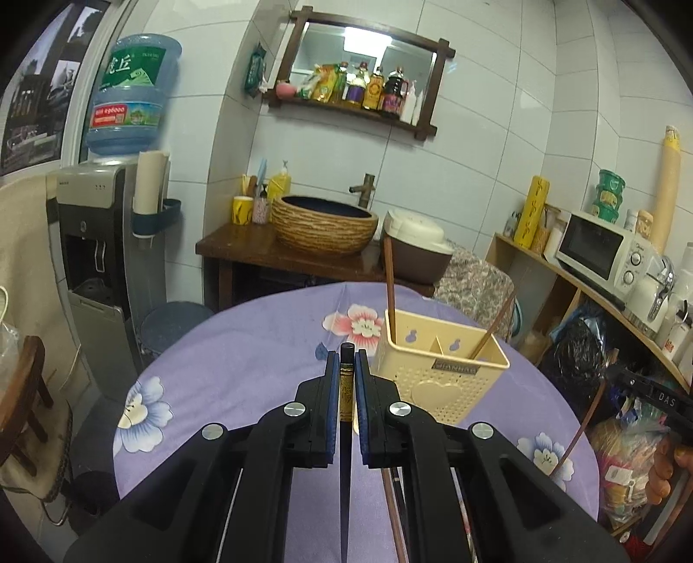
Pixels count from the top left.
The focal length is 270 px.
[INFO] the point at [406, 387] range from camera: 255 millimeters
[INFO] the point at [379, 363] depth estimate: 270 millimeters
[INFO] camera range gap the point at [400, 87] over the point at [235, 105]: 146 millimeters
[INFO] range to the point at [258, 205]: 991 millimeters
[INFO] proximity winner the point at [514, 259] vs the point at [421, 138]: the point at [421, 138]
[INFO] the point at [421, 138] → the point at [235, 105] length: 779 millimeters
